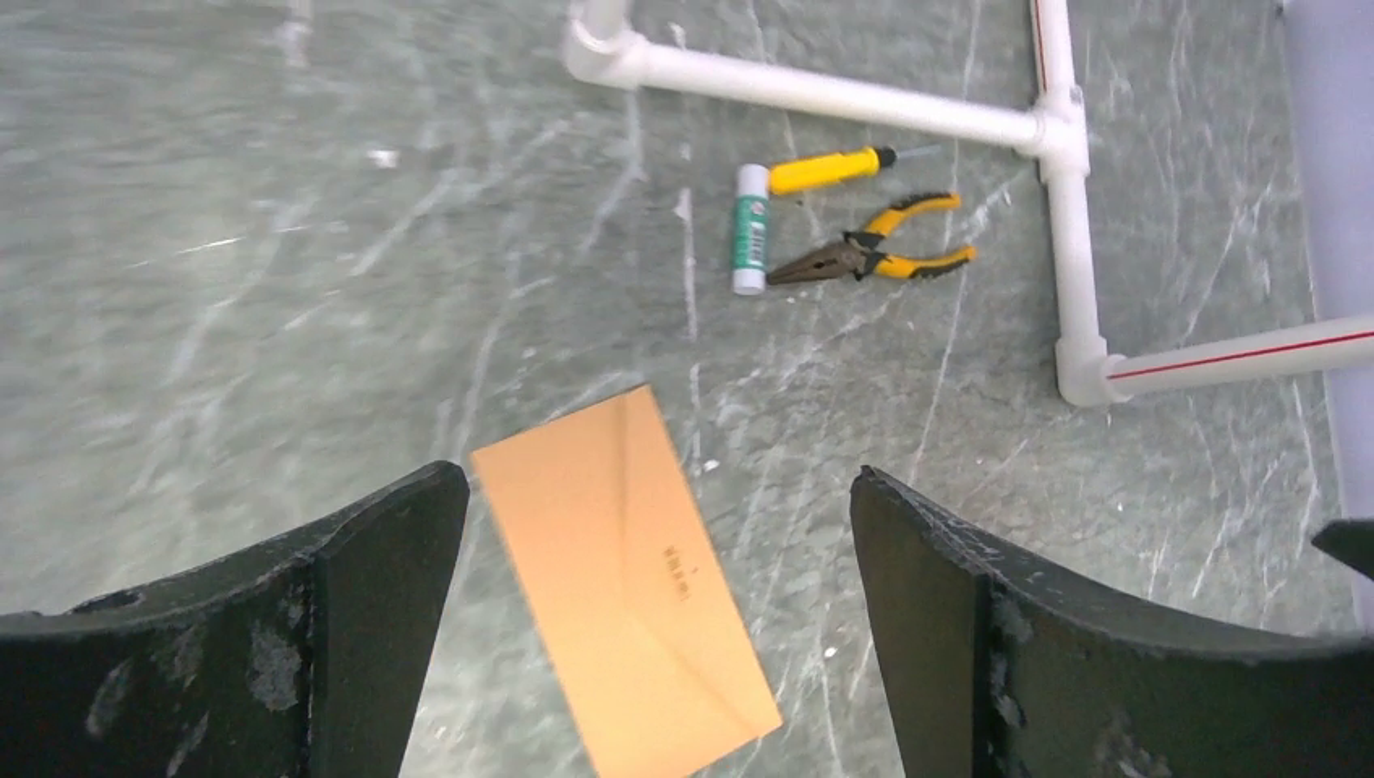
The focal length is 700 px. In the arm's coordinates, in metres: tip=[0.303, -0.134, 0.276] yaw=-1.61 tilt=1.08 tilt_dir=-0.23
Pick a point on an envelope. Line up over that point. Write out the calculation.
Envelope: pixel (584, 482)
Where the gripper would land: (519, 495)
Error right in the picture ≈ 0.036 m
Error up in the picture ≈ 0.008 m
Picture right, in the arm's axes = (cos(yaw), sin(yaw)) = (cos(-1.61), sin(-1.61)) = (-0.039, -0.999)
Picture up, in the arm's axes = (-sin(yaw), cos(yaw)) = (0.999, -0.039)
Move = error right × picture right + error up × picture up = 0.036 × (-0.039, -0.999) + 0.008 × (0.999, -0.039) = (0.007, -0.036) m
Goal = tip + move = (0.303, -0.134) + (0.007, -0.036) = (0.310, -0.170) m
Distance to move = √(0.007² + (-0.036)²) = 0.037 m
Lined up already (within 0.02 m)? 0.037 ≥ 0.02, so no
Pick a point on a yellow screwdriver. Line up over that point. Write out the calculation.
Yellow screwdriver: pixel (804, 174)
Where the gripper would land: (519, 495)
Error right in the picture ≈ 0.171 m
Error up in the picture ≈ 0.211 m
Picture right, in the arm's axes = (cos(yaw), sin(yaw)) = (cos(-1.61), sin(-1.61)) = (-0.039, -0.999)
Picture up, in the arm's axes = (-sin(yaw), cos(yaw)) = (0.999, -0.039)
Move = error right × picture right + error up × picture up = 0.171 × (-0.039, -0.999) + 0.211 × (0.999, -0.039) = (0.204, -0.179) m
Goal = tip + move = (0.303, -0.134) + (0.204, -0.179) = (0.507, -0.313) m
Distance to move = √(0.204² + (-0.179)²) = 0.271 m
Lined up already (within 0.02 m)? 0.271 ≥ 0.02, so no
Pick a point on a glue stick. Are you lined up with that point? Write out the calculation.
Glue stick: pixel (751, 195)
Where the gripper would land: (519, 495)
Error right in the picture ≈ 0.132 m
Error up in the picture ≈ 0.189 m
Picture right, in the arm's axes = (cos(yaw), sin(yaw)) = (cos(-1.61), sin(-1.61)) = (-0.039, -0.999)
Picture up, in the arm's axes = (-sin(yaw), cos(yaw)) = (0.999, -0.039)
Move = error right × picture right + error up × picture up = 0.132 × (-0.039, -0.999) + 0.189 × (0.999, -0.039) = (0.184, -0.139) m
Goal = tip + move = (0.303, -0.134) + (0.184, -0.139) = (0.487, -0.273) m
Distance to move = √(0.184² + (-0.139)²) = 0.231 m
Lined up (within 0.02 m)? 0.231 ≥ 0.02, so no
